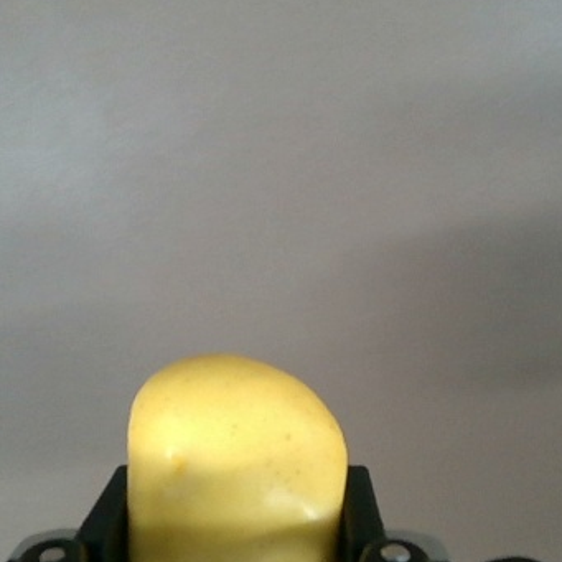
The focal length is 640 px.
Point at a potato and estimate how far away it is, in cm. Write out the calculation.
Pixel: (234, 518)
Edges: (127, 512), (339, 518)
Size in pixels = √((339 - 127)² + (518 - 512)²) = 212 px
Physical size ≈ 4.4 cm
Depth = focal length · physical size / size in pixels = 640 · 4.4 / 212 = 13.3 cm
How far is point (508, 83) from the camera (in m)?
0.324
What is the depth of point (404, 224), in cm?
34.4
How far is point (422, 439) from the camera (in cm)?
37.1
